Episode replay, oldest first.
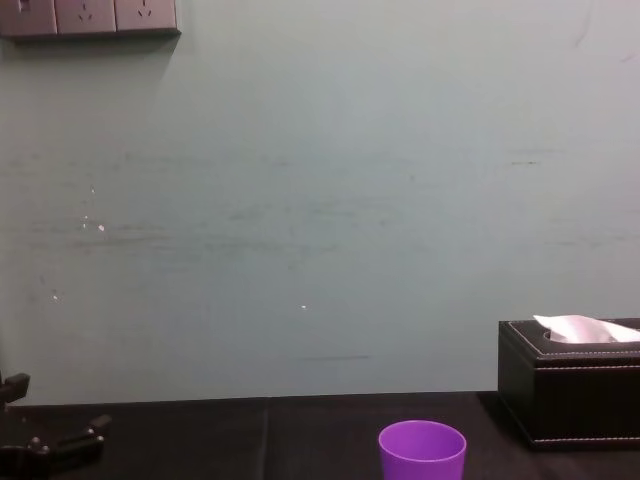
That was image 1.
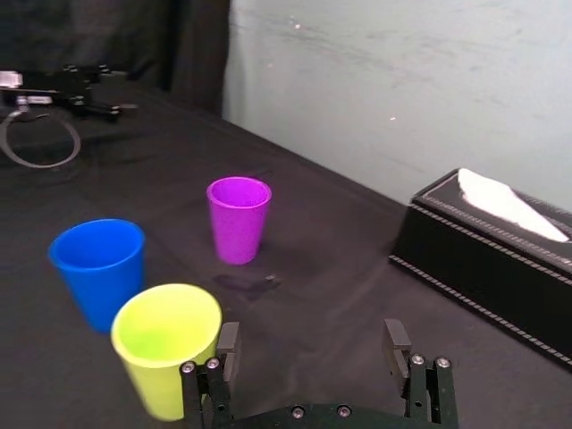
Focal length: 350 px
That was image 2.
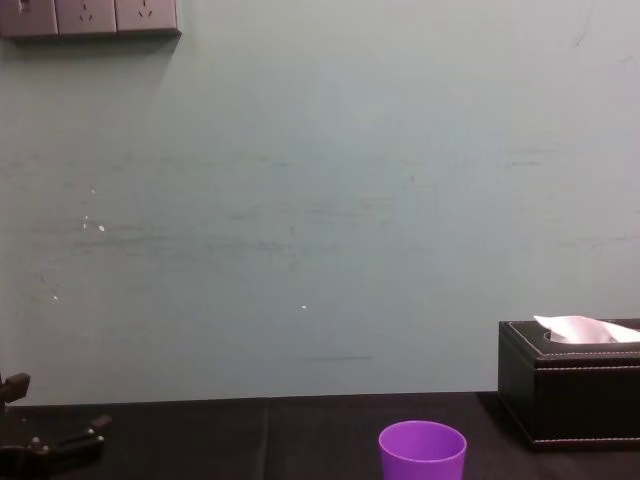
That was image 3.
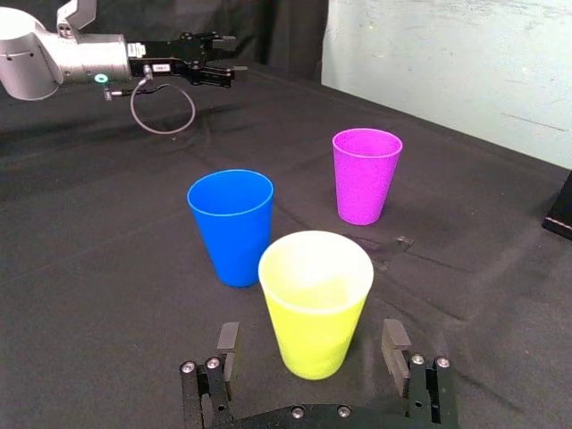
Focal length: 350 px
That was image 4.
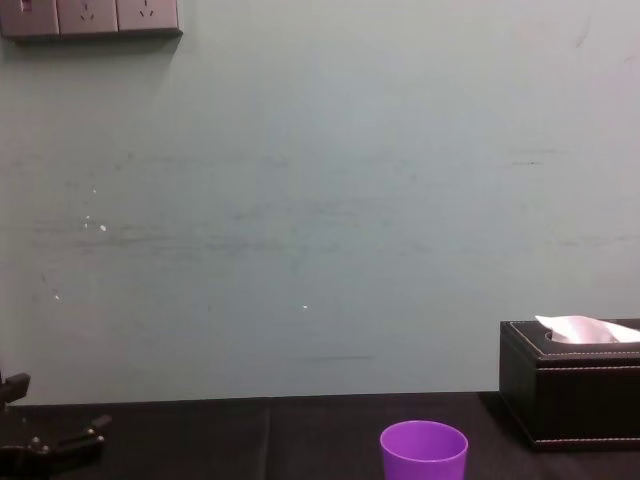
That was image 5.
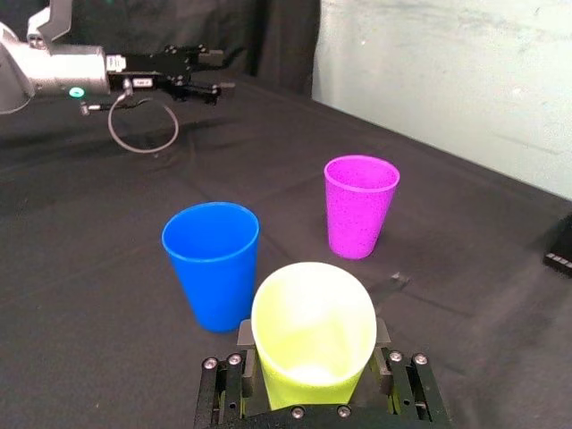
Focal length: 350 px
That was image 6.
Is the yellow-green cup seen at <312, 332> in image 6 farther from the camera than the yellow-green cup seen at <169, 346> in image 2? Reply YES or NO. NO
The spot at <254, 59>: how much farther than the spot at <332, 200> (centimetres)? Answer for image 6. 63.4
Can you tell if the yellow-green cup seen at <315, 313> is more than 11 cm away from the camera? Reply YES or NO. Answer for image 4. YES
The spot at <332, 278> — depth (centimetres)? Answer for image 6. 17.2
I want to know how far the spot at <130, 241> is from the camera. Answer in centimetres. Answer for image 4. 34.4
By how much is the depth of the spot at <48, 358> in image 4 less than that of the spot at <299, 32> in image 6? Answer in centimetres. 63.4
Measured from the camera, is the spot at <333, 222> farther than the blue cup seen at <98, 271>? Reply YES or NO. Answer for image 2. YES
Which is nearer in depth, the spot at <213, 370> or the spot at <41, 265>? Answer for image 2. spot at <213, 370>
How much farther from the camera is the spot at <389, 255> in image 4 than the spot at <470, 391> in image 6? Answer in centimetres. 9.1
